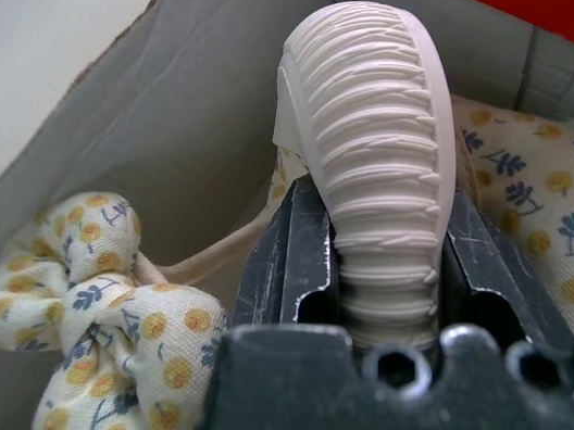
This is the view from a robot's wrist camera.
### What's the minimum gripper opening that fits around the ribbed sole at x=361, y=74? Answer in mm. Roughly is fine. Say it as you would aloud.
Twenty-three millimetres.

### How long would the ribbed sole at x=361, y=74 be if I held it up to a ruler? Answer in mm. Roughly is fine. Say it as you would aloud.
Sixty-three millimetres.

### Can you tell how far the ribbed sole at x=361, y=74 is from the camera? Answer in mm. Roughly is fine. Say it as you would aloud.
Seventy-one millimetres.

